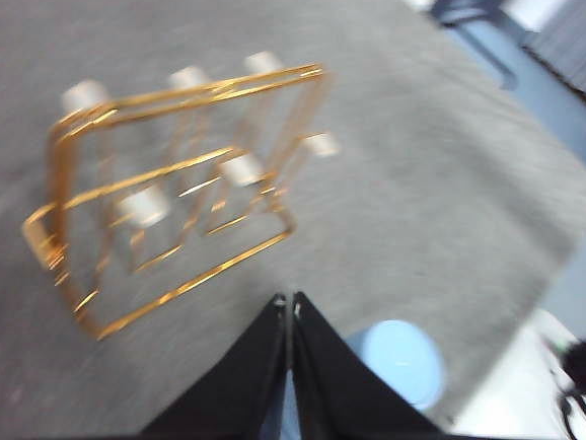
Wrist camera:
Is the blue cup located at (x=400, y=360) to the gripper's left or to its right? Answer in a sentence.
Relative to the gripper, the blue cup located at (x=400, y=360) is on the right.
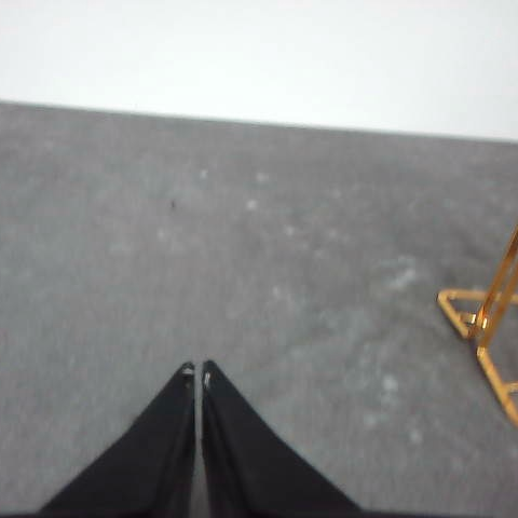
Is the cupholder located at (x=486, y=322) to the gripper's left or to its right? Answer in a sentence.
Relative to the gripper, the cupholder located at (x=486, y=322) is on the right.
